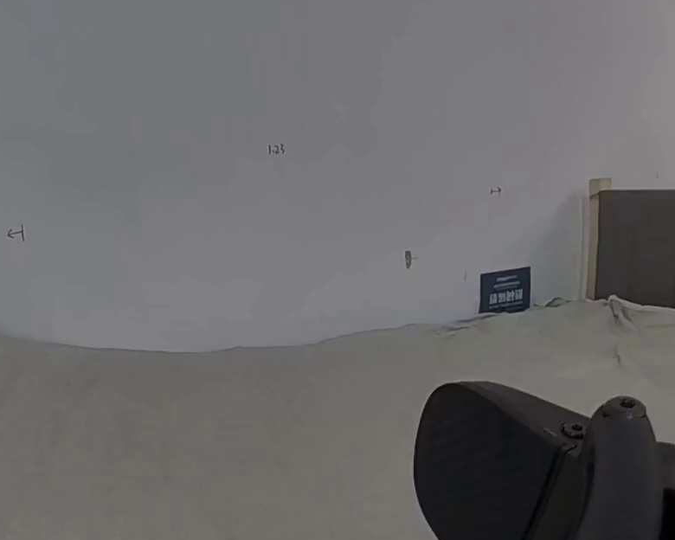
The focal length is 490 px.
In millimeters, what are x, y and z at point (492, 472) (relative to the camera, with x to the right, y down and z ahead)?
(30, 36, 85)

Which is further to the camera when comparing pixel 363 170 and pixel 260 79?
pixel 363 170

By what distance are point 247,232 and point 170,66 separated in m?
0.435

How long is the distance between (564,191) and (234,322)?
100.2cm

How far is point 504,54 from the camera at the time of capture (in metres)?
1.278

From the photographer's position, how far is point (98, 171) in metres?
1.018

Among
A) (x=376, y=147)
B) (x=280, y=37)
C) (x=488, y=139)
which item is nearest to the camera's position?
(x=280, y=37)

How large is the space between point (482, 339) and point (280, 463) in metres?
0.631

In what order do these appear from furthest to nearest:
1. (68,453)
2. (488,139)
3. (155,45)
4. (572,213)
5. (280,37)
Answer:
(572,213)
(488,139)
(280,37)
(155,45)
(68,453)

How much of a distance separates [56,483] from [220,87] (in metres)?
0.900

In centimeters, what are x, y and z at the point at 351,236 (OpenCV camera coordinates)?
(3.5, -7.9, 122.1)

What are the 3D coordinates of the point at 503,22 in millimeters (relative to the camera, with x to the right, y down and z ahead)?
(518, -641, 1264)

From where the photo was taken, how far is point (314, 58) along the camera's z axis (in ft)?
3.676

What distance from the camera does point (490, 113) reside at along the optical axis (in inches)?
50.65

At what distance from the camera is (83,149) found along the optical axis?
3.276ft

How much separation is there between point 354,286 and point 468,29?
0.738 metres

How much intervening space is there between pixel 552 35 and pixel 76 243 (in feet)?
4.747

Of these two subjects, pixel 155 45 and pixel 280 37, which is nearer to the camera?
pixel 155 45

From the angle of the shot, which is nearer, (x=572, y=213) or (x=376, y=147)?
(x=376, y=147)

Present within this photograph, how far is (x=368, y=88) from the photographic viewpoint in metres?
1.173

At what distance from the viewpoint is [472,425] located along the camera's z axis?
0.309ft

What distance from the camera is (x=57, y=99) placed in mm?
957

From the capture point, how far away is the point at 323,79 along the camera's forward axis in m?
1.136
